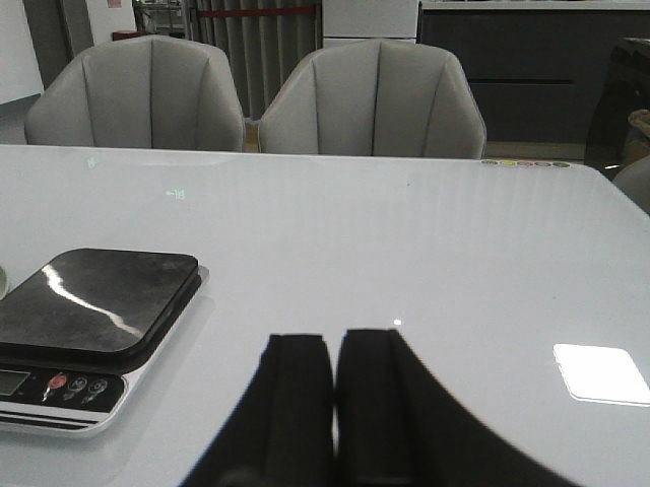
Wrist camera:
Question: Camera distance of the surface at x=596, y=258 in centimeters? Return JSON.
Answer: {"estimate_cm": 54.5}

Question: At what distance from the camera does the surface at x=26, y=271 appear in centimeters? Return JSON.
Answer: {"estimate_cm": 52.4}

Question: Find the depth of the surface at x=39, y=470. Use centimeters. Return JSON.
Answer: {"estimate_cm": 30.6}

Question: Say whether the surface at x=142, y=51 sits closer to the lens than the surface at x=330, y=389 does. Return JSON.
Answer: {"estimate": false}

